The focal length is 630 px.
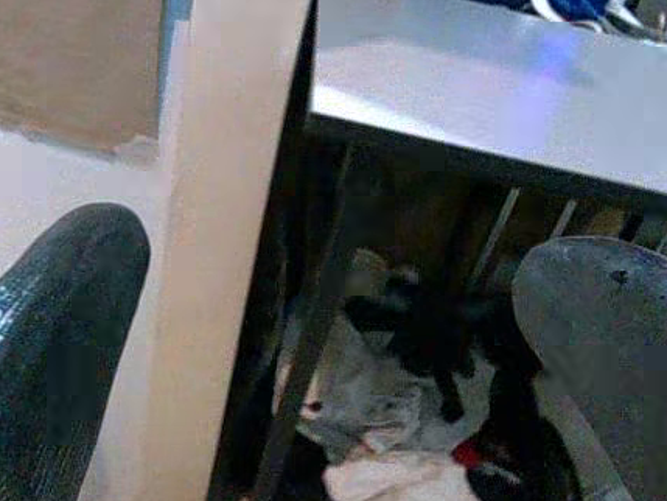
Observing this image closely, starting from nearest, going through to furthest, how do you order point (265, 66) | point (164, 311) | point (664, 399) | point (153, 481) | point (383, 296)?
point (664, 399) → point (265, 66) → point (164, 311) → point (153, 481) → point (383, 296)

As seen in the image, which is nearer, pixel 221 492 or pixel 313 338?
pixel 313 338

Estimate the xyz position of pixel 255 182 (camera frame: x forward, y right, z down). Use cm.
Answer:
(57.3, -7.2, -6.2)

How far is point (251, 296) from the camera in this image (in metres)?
0.67

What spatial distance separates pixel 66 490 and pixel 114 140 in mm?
531

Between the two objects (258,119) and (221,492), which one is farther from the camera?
(221,492)

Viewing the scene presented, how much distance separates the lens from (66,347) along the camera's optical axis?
0.228 ft

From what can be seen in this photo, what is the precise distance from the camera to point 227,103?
531mm

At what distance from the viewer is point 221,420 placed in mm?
761

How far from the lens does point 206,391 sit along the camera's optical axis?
0.73 m

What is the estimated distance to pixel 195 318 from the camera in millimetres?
669

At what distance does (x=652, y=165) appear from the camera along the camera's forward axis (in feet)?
1.59

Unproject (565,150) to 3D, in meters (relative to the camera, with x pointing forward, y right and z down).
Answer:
(0.461, 0.166, -0.073)

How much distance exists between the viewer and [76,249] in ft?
0.26

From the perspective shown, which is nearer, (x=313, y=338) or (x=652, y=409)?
(x=652, y=409)

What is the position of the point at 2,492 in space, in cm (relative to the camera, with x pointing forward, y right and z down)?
(6.0, -3.2, 2.3)

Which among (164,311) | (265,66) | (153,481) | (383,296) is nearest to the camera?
(265,66)

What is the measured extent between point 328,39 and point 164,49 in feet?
0.51

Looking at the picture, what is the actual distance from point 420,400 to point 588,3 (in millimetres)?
785

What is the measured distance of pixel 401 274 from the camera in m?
1.10

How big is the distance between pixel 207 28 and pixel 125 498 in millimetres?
665

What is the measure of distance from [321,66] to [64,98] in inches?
9.08

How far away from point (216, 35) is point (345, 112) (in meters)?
0.16
